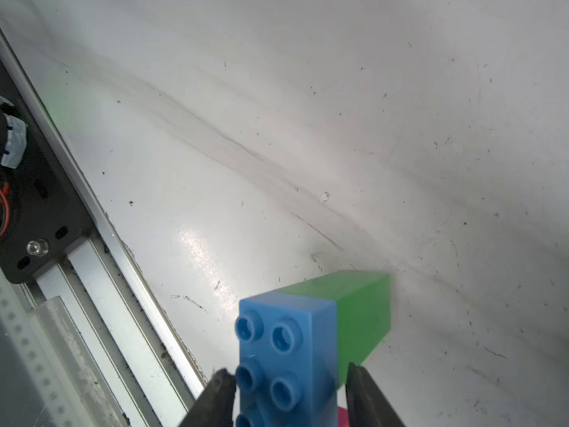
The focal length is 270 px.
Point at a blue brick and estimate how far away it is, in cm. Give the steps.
Location: (285, 324)
Edges: (236, 381), (336, 380)
Span in the image = √((336 − 236)² + (381 − 380)²) = 100 px
Actual span ≈ 3.4 cm
Depth = focal length × actual span / span in the image = 270 × 3.4 / 100 = 9.2 cm
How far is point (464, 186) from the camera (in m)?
0.181
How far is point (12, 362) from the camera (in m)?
0.196
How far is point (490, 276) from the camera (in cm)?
17.6
